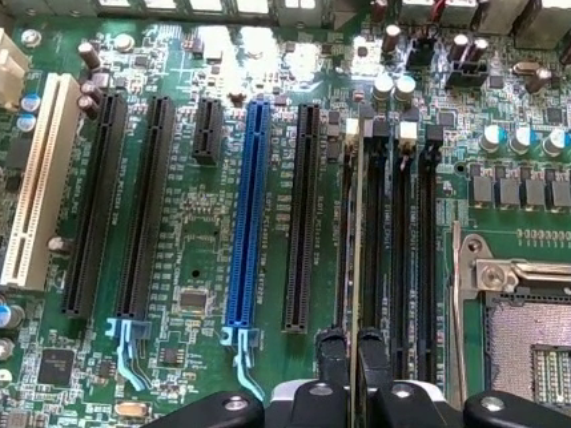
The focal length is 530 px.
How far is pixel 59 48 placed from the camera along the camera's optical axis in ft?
0.764

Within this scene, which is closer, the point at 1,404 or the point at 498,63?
the point at 1,404

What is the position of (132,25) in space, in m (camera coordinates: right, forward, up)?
(-0.068, 0.235, 0.084)

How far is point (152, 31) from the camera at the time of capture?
234 mm

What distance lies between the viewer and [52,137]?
0.678ft

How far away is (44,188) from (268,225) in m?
0.086

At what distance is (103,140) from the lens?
211 millimetres

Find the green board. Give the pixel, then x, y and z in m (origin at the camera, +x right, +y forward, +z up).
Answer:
(192, 266), at (-0.036, 0.205, -0.020)

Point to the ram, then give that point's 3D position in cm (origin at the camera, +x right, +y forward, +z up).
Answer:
(353, 219), at (2.7, 20.4, -0.2)

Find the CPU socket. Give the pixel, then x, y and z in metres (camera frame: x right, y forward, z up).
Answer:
(553,339), at (0.099, 0.189, -0.046)

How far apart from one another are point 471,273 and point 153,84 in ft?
0.500

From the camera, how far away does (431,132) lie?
195 mm

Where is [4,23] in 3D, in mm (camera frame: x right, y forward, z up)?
(-125, 236, 85)

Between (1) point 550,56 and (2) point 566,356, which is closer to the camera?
(2) point 566,356

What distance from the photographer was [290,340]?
0.640ft

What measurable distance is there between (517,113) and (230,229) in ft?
0.421

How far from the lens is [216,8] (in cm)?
22.5

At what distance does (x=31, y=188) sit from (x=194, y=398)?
100mm

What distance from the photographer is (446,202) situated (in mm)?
206
